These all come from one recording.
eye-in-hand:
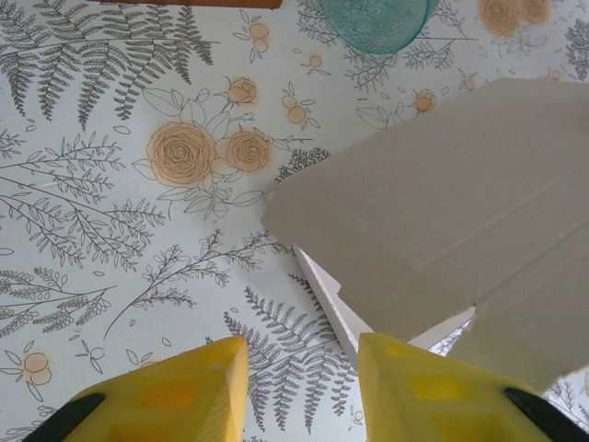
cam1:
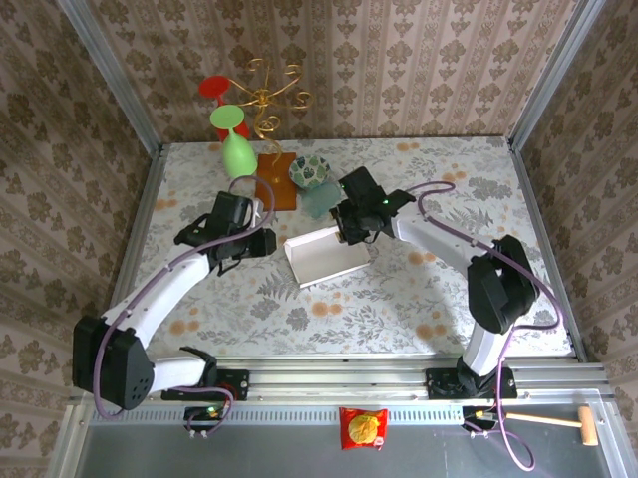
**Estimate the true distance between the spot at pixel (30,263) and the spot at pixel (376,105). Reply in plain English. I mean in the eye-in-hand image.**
The vector from the spot at pixel (30,263) to the spot at pixel (376,105) has a length of 24.0 cm.

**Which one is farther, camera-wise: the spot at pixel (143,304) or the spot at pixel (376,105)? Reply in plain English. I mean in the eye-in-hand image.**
From the camera's viewpoint, the farther of the spot at pixel (143,304) and the spot at pixel (376,105) is the spot at pixel (376,105).

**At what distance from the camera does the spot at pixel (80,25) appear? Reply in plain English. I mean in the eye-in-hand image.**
The photo places the spot at pixel (80,25) at a depth of 20.8 cm.

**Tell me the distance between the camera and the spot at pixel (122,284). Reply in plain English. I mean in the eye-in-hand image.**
The range from the camera to the spot at pixel (122,284) is 20.5 cm.

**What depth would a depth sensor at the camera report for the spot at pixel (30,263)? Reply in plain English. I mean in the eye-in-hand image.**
Relative to the camera, the spot at pixel (30,263) sits at a depth of 19.2 cm.

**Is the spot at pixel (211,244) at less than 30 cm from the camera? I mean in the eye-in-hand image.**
Yes.

